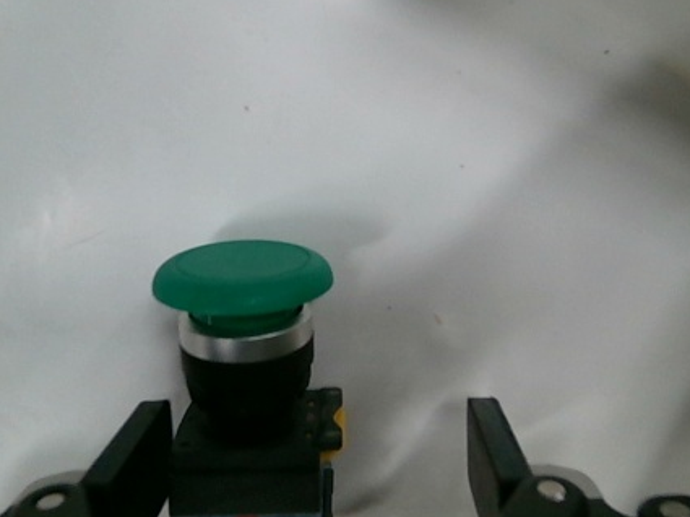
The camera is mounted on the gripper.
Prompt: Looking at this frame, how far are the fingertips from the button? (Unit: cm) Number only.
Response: 4.9

